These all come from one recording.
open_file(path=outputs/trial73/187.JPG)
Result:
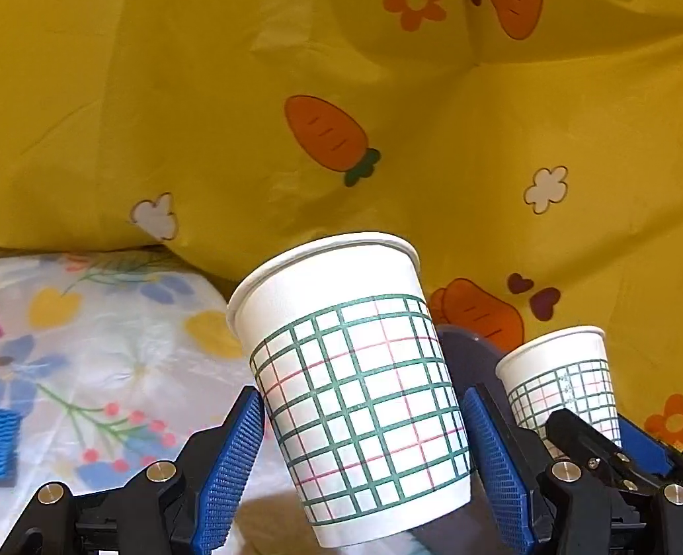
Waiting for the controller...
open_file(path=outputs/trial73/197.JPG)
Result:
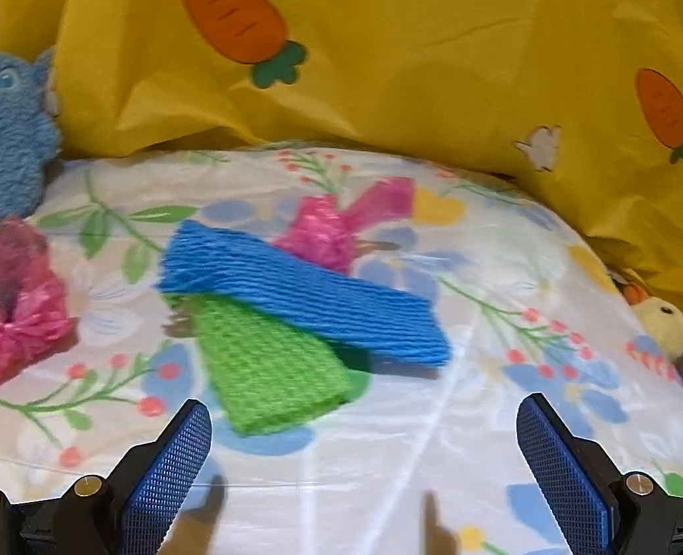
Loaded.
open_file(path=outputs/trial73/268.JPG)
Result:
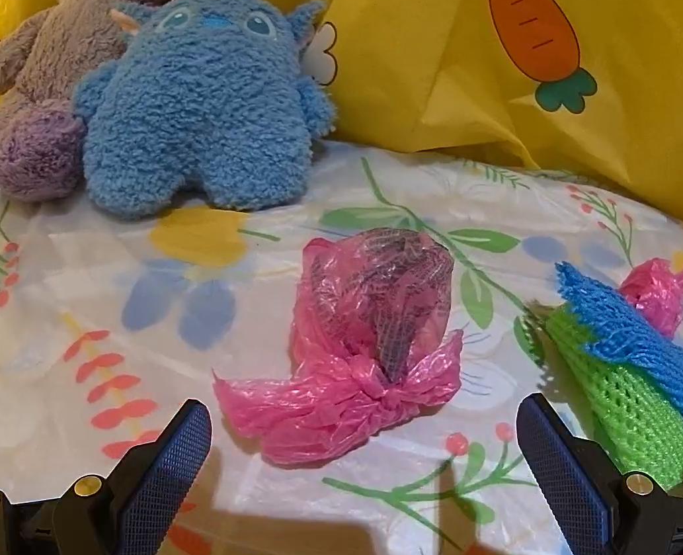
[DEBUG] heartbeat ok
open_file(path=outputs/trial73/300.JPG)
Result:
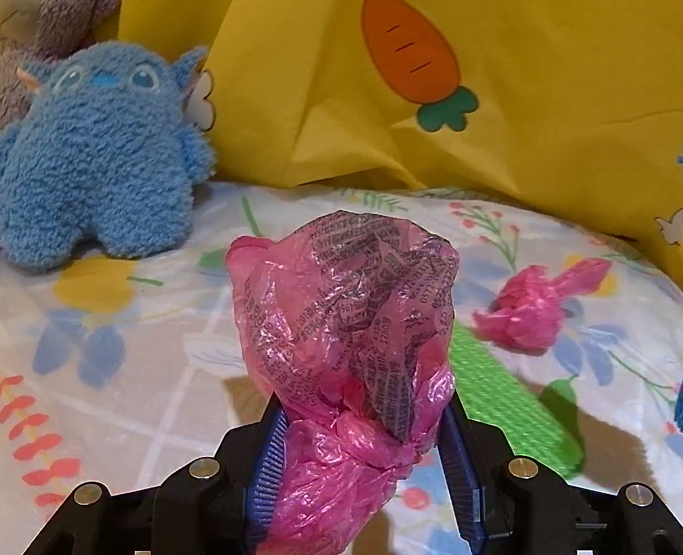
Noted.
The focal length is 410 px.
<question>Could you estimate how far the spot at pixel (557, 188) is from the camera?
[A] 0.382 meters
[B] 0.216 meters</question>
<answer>[A]</answer>
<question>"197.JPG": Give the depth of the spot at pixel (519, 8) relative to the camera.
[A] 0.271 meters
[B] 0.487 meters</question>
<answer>[A]</answer>
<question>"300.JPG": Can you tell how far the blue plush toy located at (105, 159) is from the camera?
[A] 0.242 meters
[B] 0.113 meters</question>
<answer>[A]</answer>
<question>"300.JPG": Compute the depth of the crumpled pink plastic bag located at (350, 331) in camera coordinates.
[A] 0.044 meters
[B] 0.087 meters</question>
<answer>[B]</answer>
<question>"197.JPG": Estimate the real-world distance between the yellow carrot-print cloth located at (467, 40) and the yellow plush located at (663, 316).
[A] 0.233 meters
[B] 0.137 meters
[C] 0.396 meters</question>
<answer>[C]</answer>
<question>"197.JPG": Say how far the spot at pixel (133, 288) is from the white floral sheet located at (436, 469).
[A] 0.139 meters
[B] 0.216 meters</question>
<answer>[B]</answer>
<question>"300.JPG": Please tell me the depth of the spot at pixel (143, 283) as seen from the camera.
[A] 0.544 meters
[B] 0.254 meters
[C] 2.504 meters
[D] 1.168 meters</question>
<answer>[B]</answer>
